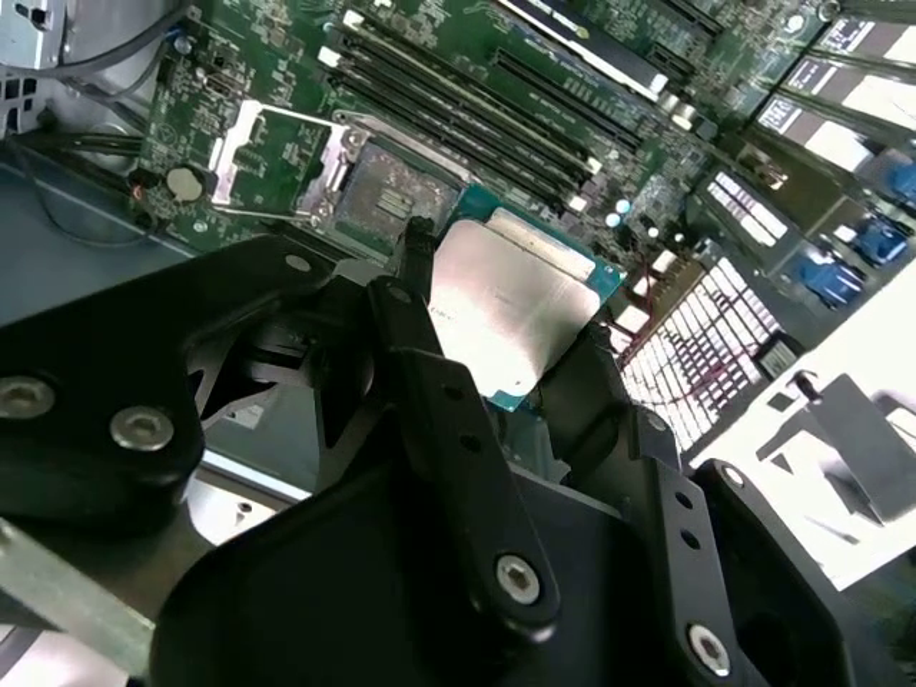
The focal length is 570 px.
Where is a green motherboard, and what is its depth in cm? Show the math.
Pixel: (338, 120)
Edges: (148, 134), (720, 134)
Span in the image = 720 - 148 = 572 px
True span ≈ 31.7 cm
Distance = focal length × true span / span in the image = 570 × 31.7 / 572 = 31.6 cm
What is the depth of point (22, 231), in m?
0.297
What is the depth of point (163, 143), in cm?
32.4
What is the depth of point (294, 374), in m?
0.103
